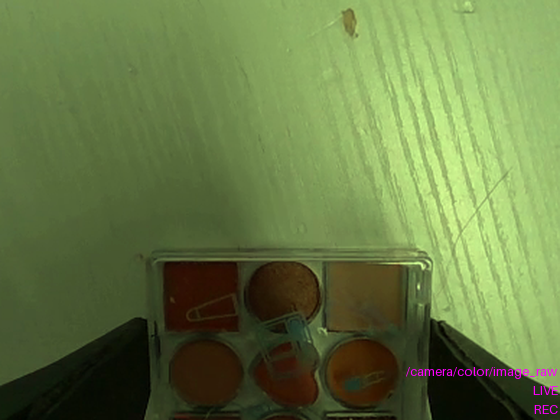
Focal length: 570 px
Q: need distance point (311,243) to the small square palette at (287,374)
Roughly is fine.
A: Estimated: 3 cm.
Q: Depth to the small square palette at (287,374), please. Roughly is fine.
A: Depth: 14 cm.
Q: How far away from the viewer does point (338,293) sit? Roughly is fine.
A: Close to 14 cm.
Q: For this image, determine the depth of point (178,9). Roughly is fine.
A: That's 14 cm.
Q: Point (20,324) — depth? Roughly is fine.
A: Looks like 15 cm.
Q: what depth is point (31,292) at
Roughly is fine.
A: I'd say 15 cm.
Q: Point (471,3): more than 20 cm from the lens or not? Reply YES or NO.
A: NO
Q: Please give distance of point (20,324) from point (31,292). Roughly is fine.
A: About 1 cm.
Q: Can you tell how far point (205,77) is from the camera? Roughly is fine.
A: 14 cm.
